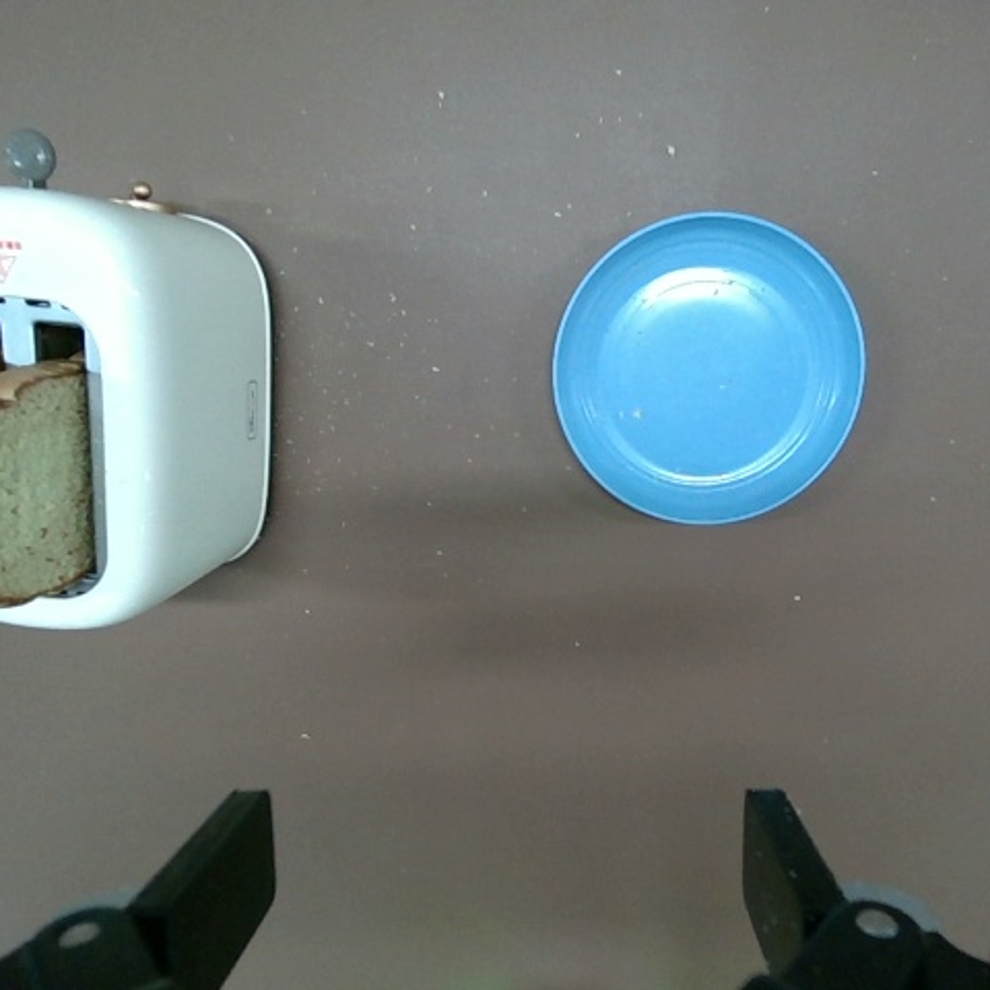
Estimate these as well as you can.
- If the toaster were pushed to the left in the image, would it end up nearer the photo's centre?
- No
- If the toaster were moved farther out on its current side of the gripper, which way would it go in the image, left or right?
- Left
